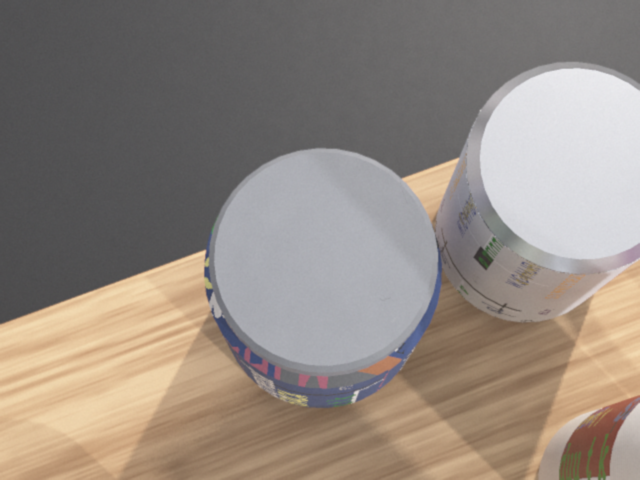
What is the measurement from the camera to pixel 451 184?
42.8cm

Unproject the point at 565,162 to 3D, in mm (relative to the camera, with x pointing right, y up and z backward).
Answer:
(81, 26, -378)

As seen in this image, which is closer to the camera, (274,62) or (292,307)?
(292,307)

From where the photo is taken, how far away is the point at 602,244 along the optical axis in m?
0.372

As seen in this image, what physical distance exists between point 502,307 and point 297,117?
0.764m

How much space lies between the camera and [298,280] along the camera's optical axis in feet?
1.223

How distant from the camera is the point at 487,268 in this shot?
41.3 cm

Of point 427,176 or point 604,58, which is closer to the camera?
point 427,176

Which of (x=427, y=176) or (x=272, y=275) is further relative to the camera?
(x=427, y=176)

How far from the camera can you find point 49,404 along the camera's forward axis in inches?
18.45

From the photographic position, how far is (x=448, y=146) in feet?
3.897

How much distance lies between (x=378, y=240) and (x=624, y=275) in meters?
0.153

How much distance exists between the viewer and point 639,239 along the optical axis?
37.2 cm

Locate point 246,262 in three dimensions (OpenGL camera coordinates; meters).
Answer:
(-0.024, -0.007, -0.374)

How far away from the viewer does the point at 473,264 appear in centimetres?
42.5

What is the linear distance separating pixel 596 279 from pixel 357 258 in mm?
83

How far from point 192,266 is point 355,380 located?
0.123 m
